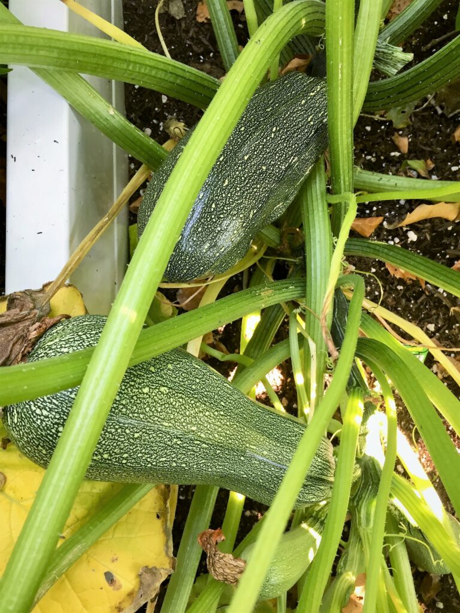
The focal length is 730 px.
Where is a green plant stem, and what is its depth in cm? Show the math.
Location: (316, 270)
Edges: (312, 411), (316, 163)
Size in pixels = √((316 − 312)² + (411 − 163)²) = 248 px
True size ≈ 23.8 cm
Depth = focal length × true size ÷ size in pixels = 730 × 23.8 ÷ 248 = 70.1 cm
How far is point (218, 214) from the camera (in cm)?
64.9
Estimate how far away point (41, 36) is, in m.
0.567
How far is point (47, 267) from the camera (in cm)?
70.8
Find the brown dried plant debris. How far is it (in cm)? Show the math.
Location: (220, 558)
Edges: (203, 531), (236, 583)
Size in pixels = √((236 − 203)² + (583 − 531)²) = 62 px
True size ≈ 5.5 cm
Depth = focal length × true size ÷ size in pixels = 730 × 5.5 ÷ 62 = 64.8 cm
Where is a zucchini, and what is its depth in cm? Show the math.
Location: (248, 175)
Edges: (167, 278), (323, 79)
Size in pixels = √((323 − 167)² + (278 − 79)²) = 253 px
True size ≈ 23.1 cm
Depth = focal length × true size ÷ size in pixels = 730 × 23.1 ÷ 253 = 66.7 cm
